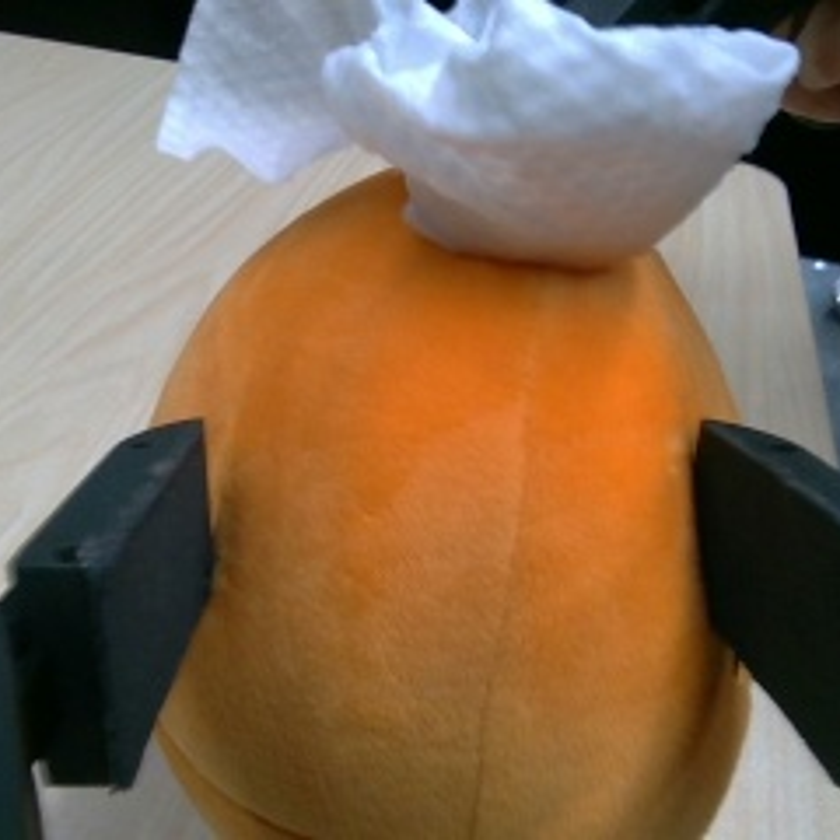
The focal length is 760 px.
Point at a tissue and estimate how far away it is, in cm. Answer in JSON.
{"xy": [565, 131], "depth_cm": 9.0}
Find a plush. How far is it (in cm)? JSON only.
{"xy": [460, 673], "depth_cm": 7.7}
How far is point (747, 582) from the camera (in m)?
0.083
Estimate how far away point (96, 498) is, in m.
0.074
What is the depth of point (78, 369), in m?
0.258
